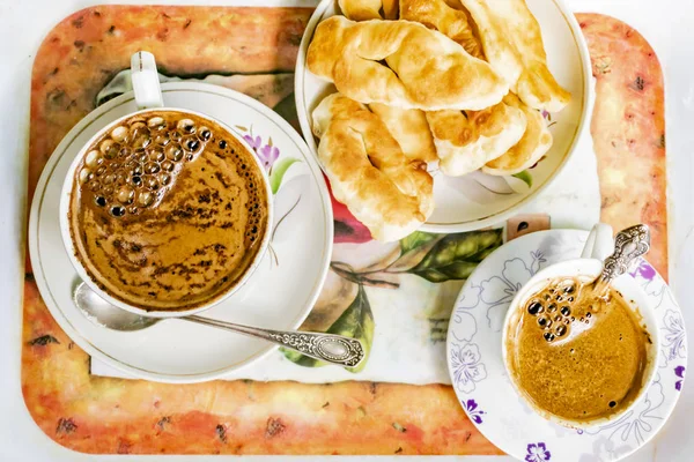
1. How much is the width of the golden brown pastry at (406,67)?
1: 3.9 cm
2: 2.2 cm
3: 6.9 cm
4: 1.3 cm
1: 3.9 cm
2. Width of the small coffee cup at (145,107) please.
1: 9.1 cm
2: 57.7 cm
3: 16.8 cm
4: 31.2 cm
1: 9.1 cm
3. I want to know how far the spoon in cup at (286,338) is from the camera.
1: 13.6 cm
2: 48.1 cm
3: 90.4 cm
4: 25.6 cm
2: 48.1 cm
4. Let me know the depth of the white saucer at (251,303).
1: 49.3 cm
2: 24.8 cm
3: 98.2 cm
1: 49.3 cm
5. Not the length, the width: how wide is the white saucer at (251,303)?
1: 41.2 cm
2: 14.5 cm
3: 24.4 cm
2: 14.5 cm
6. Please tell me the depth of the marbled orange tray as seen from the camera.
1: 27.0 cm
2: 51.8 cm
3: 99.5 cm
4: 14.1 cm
2: 51.8 cm
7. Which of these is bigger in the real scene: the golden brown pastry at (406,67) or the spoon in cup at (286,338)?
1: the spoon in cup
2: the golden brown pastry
1: the spoon in cup
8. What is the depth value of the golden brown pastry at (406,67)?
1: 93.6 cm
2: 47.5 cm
2: 47.5 cm
